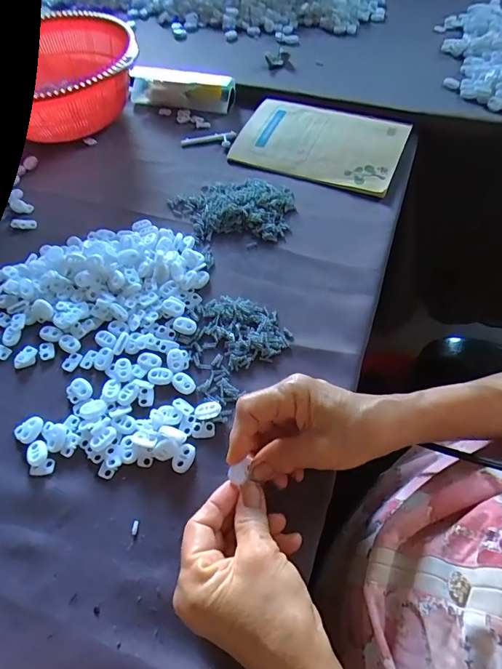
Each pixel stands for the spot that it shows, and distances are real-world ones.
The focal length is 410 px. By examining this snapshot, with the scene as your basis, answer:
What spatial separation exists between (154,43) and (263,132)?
343 millimetres

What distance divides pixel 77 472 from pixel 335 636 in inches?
8.75

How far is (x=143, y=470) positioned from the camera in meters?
0.32

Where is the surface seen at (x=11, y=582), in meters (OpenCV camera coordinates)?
(-0.167, 0.173, 0.284)

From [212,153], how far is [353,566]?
1.644 ft

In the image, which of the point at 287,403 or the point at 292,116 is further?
the point at 292,116

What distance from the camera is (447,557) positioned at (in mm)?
242

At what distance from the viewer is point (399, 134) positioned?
1.760 ft

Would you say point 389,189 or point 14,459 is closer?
point 14,459

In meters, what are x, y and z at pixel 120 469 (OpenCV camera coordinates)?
(-0.103, 0.106, 0.321)

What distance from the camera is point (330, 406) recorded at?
0.869 ft

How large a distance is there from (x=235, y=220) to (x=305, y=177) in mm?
120

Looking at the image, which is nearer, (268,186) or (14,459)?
(14,459)

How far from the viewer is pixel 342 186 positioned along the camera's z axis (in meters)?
0.50

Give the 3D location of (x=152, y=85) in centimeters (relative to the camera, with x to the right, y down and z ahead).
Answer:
(-14.9, -37.6, 61.6)

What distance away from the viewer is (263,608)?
0.21 meters

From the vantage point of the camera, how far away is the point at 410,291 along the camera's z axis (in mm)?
798

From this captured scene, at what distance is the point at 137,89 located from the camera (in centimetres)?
62.8

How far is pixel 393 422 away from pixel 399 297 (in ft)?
1.95

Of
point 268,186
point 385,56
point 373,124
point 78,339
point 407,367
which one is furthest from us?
point 407,367

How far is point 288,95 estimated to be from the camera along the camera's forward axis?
1.920 ft

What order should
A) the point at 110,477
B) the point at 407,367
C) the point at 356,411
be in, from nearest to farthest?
1. the point at 356,411
2. the point at 110,477
3. the point at 407,367

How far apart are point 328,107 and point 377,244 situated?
0.858 feet
